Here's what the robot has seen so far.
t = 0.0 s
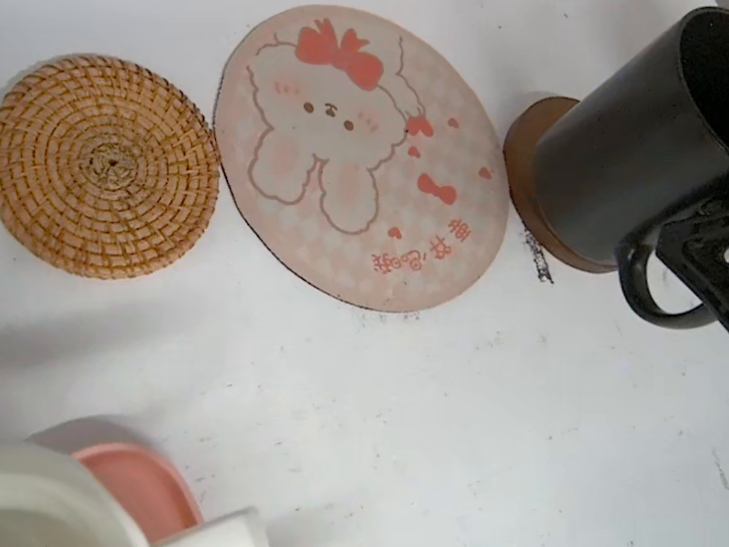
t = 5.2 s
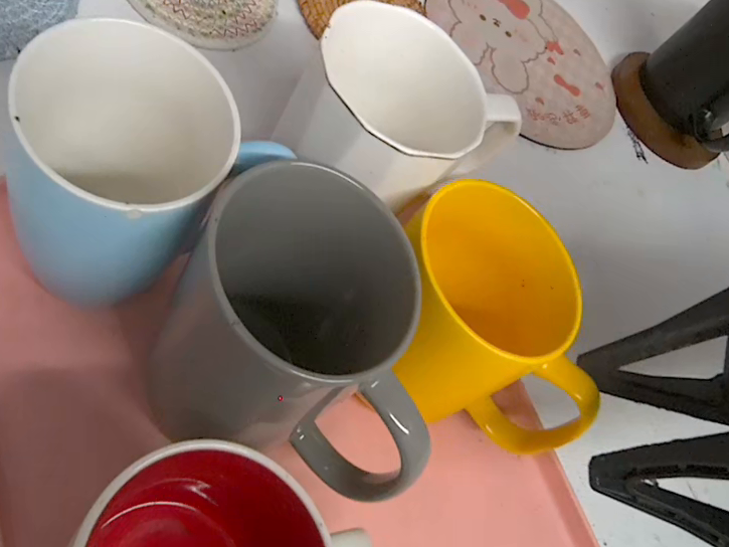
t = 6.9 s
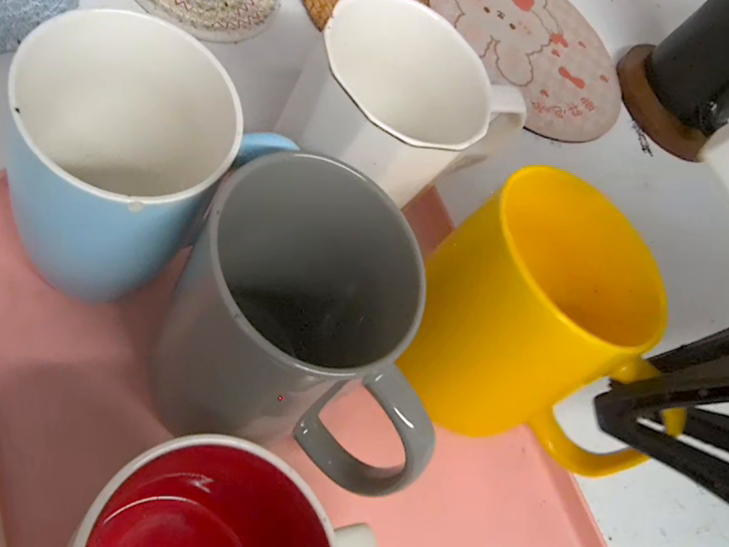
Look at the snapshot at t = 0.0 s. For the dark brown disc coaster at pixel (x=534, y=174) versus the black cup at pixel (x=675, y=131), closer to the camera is the black cup.
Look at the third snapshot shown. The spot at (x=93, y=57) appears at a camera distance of 25.6 centimetres.
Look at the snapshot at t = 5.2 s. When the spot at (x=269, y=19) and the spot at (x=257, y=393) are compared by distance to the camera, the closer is the spot at (x=257, y=393).
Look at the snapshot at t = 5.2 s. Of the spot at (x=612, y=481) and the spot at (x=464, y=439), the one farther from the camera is the spot at (x=464, y=439).
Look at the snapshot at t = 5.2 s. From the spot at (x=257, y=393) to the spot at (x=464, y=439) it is 17.2 centimetres.
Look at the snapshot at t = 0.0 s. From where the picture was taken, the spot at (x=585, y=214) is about 37.6 centimetres away.
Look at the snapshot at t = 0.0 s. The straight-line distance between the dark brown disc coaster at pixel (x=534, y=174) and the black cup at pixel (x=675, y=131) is 9.6 centimetres.
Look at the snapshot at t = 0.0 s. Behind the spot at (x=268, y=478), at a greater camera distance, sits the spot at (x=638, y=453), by 9.8 centimetres.
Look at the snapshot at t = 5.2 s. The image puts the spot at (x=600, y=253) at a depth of 49.7 centimetres.
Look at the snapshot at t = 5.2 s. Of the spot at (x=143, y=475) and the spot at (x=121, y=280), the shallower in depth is the spot at (x=143, y=475).
